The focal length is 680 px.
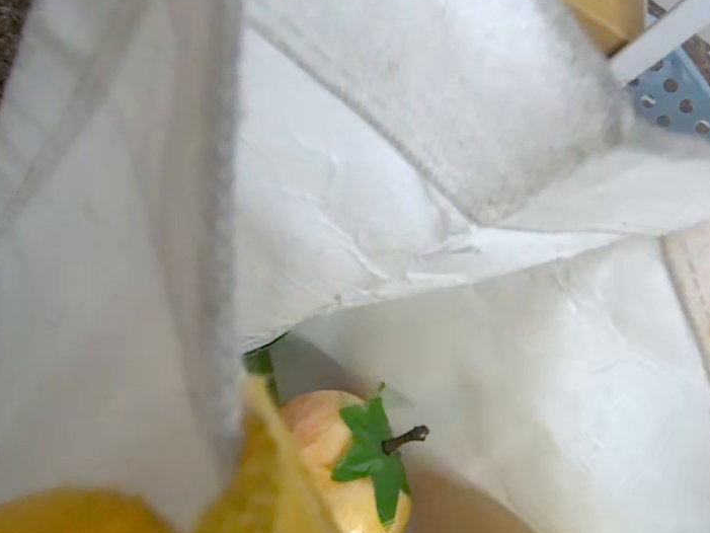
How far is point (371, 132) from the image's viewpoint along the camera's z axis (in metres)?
0.12

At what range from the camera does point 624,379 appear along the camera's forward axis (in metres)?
0.19

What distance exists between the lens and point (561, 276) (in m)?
0.19

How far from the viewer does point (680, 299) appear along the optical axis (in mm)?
171

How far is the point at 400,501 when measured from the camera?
0.22 metres

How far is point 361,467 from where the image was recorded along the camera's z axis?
0.21 metres

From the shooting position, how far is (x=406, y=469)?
0.791ft

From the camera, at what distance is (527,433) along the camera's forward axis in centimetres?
21.2
